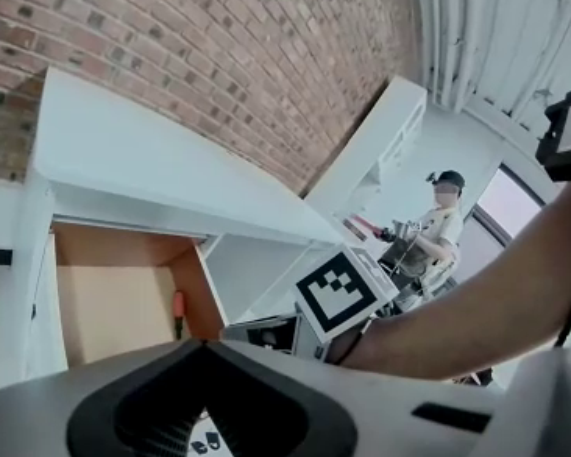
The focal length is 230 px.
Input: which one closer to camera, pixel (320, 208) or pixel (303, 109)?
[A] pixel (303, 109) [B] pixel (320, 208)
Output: [A]
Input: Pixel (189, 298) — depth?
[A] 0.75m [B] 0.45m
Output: [B]
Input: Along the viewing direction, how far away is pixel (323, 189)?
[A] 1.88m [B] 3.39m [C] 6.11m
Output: [A]
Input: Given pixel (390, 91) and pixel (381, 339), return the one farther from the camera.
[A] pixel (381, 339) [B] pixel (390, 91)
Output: [B]
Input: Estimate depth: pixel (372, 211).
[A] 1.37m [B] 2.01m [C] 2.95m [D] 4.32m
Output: [C]
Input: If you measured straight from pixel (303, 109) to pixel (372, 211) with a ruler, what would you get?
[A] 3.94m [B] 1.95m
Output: [B]
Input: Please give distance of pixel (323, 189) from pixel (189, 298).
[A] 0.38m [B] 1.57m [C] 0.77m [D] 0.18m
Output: [B]
